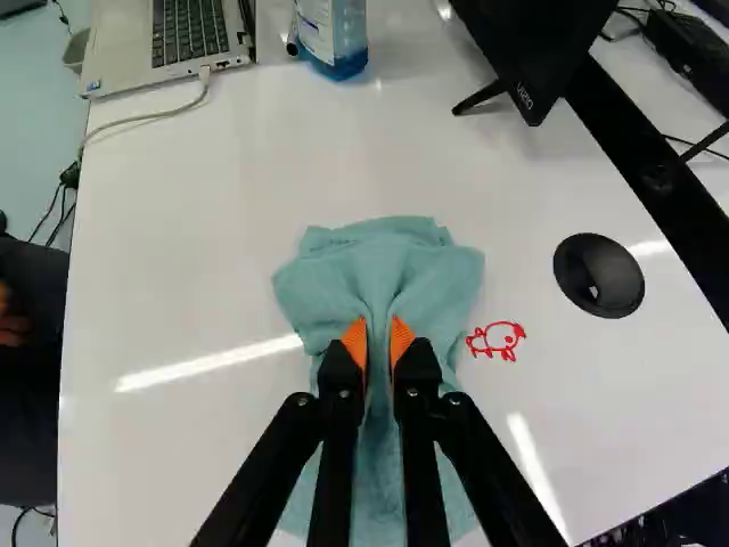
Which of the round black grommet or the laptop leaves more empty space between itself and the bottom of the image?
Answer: the laptop
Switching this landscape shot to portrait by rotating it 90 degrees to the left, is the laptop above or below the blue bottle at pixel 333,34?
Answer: below
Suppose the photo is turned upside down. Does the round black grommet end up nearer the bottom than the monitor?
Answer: no
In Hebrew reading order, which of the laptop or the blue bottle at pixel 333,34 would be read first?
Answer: the blue bottle
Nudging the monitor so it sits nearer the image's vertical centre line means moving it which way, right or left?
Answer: left
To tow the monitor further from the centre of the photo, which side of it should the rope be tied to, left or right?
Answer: right
